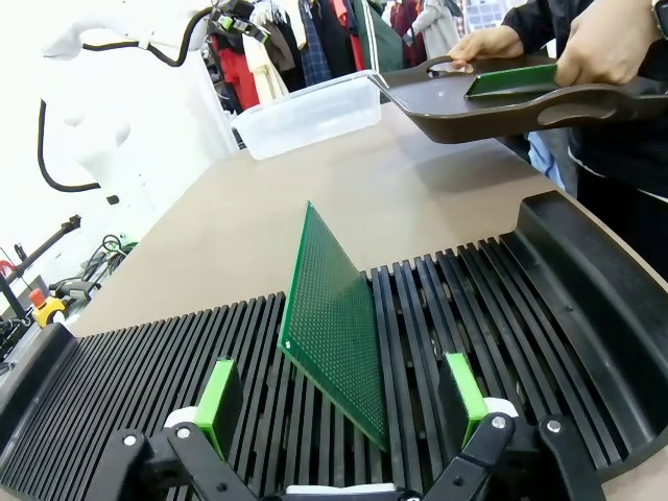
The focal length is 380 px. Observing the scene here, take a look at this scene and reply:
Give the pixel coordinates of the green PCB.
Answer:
(334,325)

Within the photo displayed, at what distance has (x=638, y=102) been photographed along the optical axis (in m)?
0.226

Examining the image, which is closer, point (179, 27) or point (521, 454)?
point (521, 454)

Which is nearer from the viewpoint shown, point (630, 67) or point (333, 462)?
point (333, 462)

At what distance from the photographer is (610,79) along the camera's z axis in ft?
0.792

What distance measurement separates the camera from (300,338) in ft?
0.428

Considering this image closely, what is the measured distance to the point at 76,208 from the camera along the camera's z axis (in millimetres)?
1423

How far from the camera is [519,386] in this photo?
150 mm

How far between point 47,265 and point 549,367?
4.474ft

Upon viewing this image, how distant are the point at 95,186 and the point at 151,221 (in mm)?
215

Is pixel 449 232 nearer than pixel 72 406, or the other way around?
pixel 72 406

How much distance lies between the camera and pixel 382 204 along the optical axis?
0.406 m

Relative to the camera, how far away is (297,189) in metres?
0.541

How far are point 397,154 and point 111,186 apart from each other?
0.767 metres

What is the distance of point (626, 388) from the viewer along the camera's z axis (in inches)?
4.72

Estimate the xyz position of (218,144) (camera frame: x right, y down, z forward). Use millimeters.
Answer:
(-697, -685, 2087)

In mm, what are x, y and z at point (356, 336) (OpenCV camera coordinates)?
(10, 38, 183)

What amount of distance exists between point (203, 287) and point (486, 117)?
12.43 inches
